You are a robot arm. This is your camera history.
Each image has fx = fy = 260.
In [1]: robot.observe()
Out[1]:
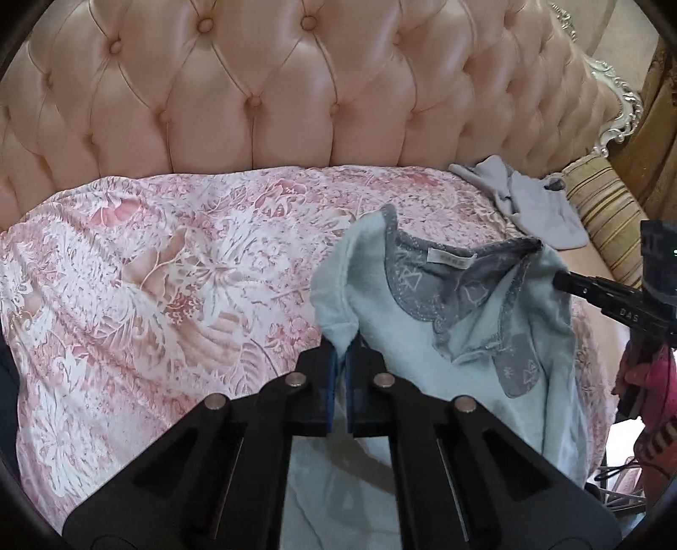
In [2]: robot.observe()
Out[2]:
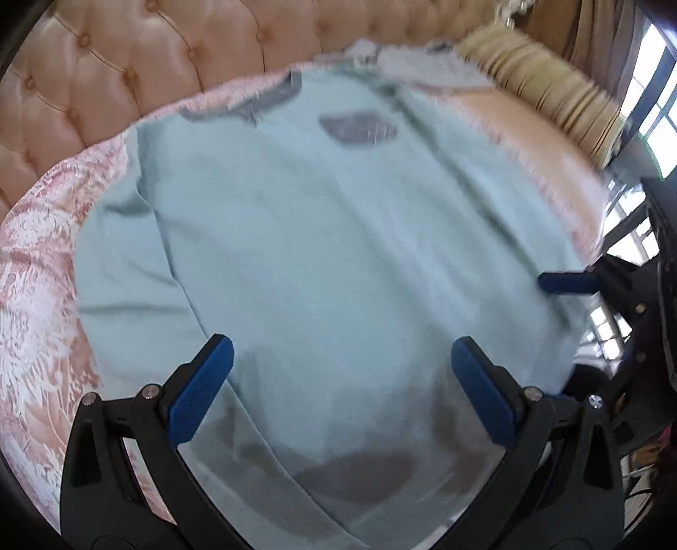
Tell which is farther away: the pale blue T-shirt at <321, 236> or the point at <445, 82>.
The point at <445, 82>.

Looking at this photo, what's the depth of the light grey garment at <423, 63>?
39.5 cm.

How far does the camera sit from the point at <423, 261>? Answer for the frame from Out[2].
16.7 cm.

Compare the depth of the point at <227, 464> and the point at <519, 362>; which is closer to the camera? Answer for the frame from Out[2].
The point at <227, 464>.

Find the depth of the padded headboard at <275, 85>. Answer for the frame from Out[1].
28.6 cm.

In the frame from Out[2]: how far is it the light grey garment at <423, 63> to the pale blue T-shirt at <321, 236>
49.4 cm.

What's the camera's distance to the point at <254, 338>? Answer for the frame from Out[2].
14.2 cm.

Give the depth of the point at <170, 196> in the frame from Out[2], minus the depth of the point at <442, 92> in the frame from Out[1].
-15.8 cm.

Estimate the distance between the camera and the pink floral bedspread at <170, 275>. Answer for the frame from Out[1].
20.2 cm.

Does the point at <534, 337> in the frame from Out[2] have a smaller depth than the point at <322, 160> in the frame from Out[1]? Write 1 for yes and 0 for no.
1

